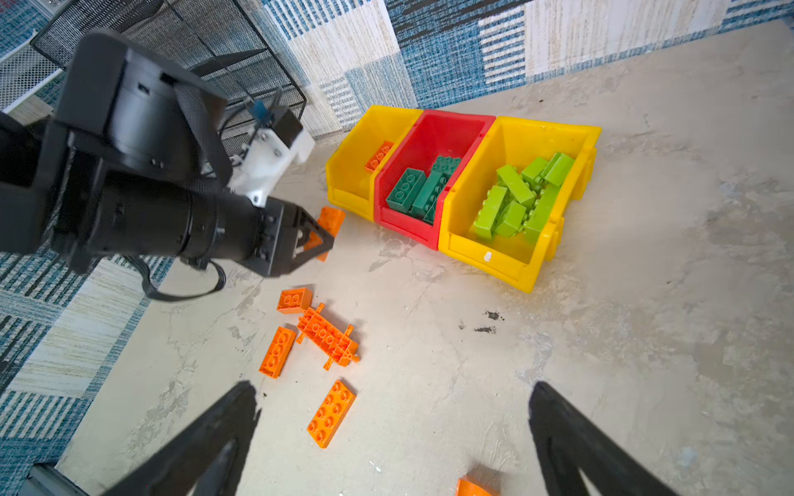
what's the side-to-side gap from the fingers to the flat brick at pixel (x=278, y=351)
A: 0.165 m right B: 0.165 m left
B
distance gripper fingertips→the small square brick at pixel (x=294, y=299)?
A: 0.256 m B: 0.378 m
B
Which direction, up or down in its own view, must the hand go to point right at the red bin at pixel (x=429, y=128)?
A: down B: up
B
State the distance between the gripper fingertips and the dark green bricks at pixel (x=412, y=193).
A: 1.447 m B: 0.339 m C: 0.701 m
B
Is the lime green bricks at pixel (x=519, y=195) less than 0.42 m away from the gripper tips or not?
A: Yes B: No
A
How far from the camera would you say the red bin is?
A: 0.449 m B: 0.238 m
A
Which way must you shift to be aligned with the red bin: left or right?
A: left B: right
B
